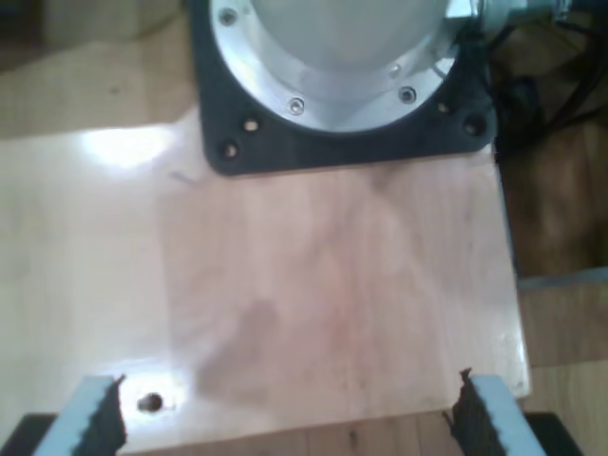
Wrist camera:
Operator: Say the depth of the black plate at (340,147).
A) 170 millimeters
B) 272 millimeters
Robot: B
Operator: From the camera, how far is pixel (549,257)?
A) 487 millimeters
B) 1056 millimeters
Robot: B
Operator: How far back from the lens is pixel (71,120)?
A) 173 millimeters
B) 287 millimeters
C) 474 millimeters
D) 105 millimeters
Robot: B
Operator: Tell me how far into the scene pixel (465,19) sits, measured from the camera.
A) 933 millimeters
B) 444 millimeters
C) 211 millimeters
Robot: C
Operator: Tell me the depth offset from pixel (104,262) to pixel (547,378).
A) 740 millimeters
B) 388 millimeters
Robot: A
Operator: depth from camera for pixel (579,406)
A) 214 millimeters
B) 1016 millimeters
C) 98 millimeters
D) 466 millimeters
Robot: B
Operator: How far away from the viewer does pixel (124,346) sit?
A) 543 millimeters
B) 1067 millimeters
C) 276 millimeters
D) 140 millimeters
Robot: C
